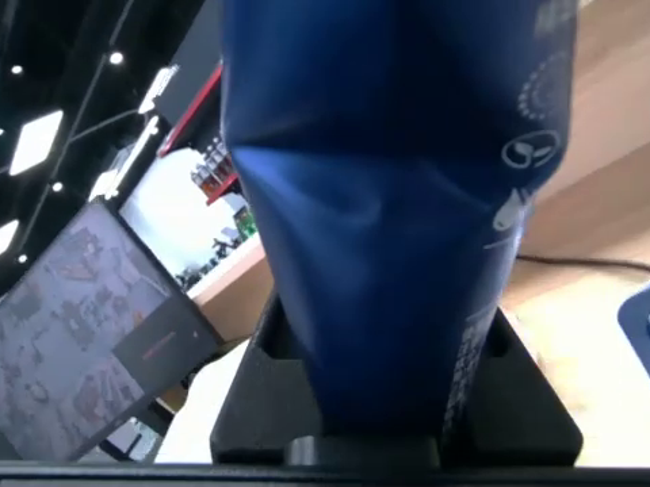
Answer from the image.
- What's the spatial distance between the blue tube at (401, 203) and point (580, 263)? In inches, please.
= 14.5
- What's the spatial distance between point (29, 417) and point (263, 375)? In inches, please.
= 35.3
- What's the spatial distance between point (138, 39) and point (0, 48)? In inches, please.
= 51.2
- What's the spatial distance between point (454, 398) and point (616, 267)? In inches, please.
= 12.8
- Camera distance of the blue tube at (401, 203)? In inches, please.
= 1.9
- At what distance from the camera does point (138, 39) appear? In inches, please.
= 172.4
